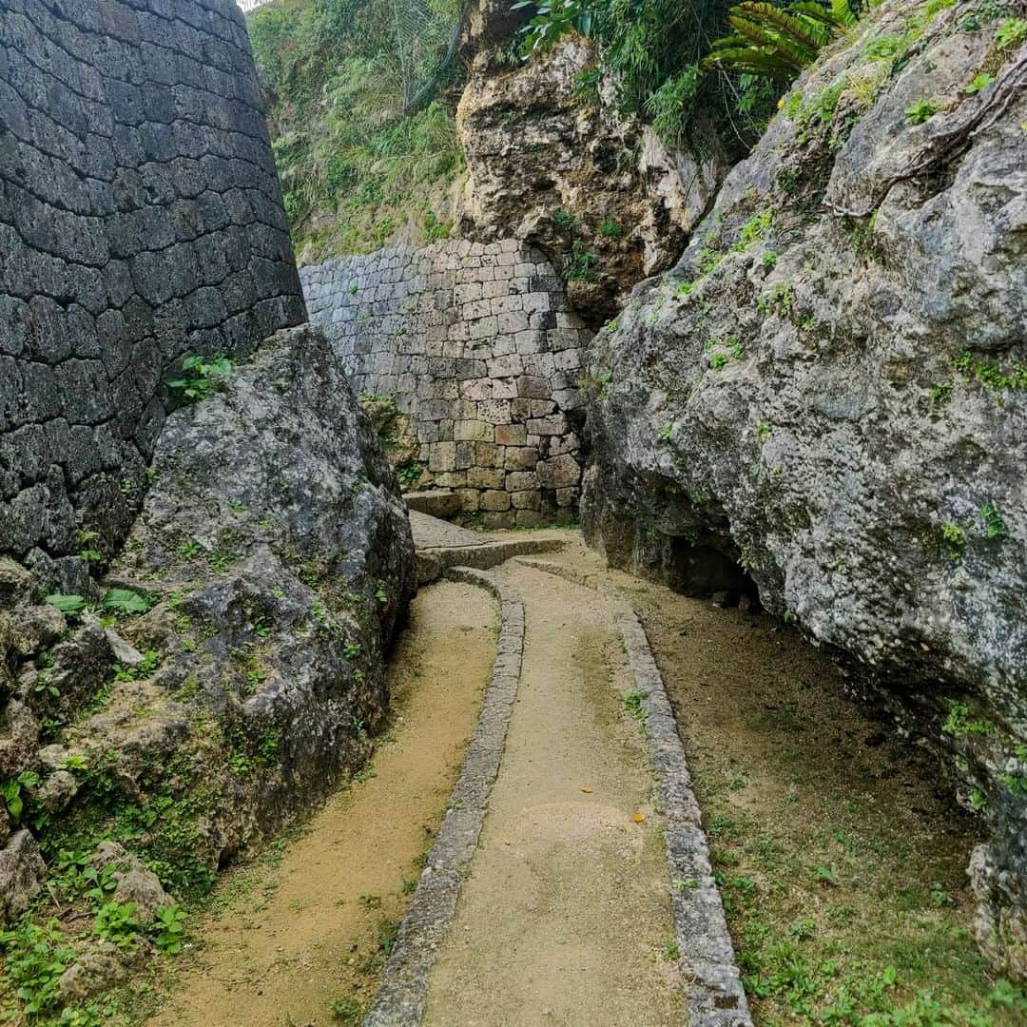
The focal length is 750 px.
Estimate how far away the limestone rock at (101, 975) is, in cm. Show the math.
Opposite edges: (118, 947), (63, 1001)
Physical size ≈ 31.4 cm
Apparent size = √((118 - 63)² + (1001 - 947)²) = 77 px
Distance = focal length × physical size / apparent size = 750 × 31.4 / 77 = 305.8 cm
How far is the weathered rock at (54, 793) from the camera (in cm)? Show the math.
Opposite edges: (71, 773), (45, 808)
Physical size ≈ 20.8 cm
Apparent size = √((71 - 45)² + (808 - 773)²) = 44 px
Distance = focal length × physical size / apparent size = 750 × 20.8 / 44 = 354.5 cm
